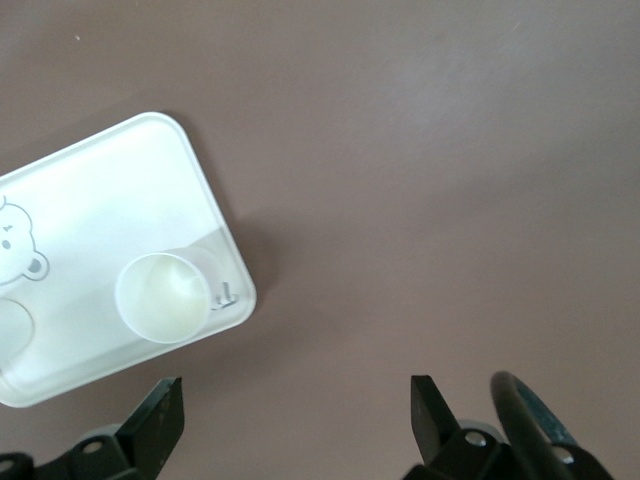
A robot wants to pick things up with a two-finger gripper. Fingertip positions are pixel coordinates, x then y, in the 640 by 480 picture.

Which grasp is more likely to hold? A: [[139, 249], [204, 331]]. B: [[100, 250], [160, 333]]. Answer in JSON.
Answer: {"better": "A", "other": "slips"}

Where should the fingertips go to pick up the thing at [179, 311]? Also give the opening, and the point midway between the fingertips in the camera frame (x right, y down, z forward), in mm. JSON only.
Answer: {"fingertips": [[131, 255], [203, 332]], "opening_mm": 90, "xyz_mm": [-134, 46, 334]}

